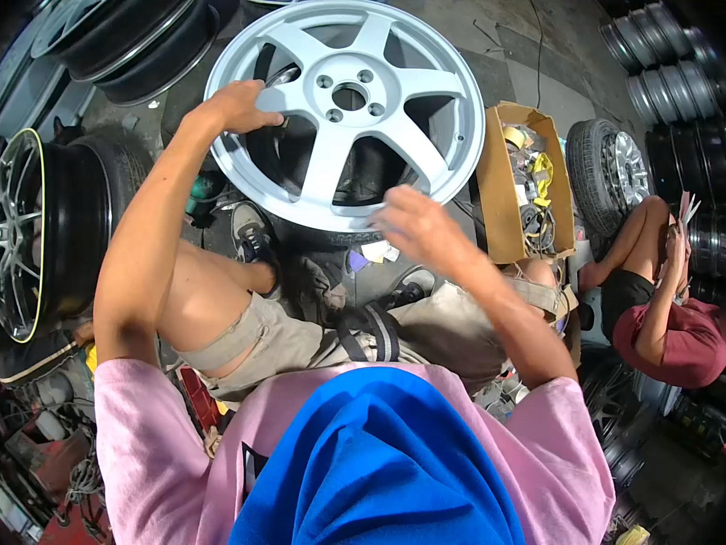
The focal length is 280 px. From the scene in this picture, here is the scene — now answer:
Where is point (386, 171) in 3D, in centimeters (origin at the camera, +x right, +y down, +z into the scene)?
(6.8, -28.9, 76.3)

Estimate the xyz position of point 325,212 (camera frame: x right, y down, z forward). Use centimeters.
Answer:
(-5.3, -8.6, 38.9)

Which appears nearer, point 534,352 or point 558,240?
point 534,352

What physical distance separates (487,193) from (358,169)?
1.241 ft

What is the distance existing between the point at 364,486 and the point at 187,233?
742 millimetres

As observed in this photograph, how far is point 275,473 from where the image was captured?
16.2 centimetres

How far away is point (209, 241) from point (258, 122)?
504 mm

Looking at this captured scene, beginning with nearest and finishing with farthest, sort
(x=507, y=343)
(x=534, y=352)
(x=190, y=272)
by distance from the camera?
(x=190, y=272) < (x=534, y=352) < (x=507, y=343)

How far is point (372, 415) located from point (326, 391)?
0.176 feet

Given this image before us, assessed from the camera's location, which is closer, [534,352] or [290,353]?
[534,352]

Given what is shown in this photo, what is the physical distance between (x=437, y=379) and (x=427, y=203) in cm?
23.4

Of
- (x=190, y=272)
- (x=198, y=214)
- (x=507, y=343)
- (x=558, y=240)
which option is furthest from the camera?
(x=558, y=240)

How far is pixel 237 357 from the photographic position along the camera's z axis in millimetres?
311

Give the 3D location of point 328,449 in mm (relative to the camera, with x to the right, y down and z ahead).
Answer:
(-27, 143, 192)

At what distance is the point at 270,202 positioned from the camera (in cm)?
36.5

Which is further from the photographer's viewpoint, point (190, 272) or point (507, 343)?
point (507, 343)

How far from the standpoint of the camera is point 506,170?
2.195 ft

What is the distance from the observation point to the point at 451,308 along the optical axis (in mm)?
471

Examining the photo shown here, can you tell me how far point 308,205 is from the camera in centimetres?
38.2

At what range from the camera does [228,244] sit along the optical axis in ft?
2.300

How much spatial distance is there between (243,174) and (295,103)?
0.133 metres

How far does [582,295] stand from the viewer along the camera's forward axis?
0.833 meters

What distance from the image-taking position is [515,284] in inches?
16.52
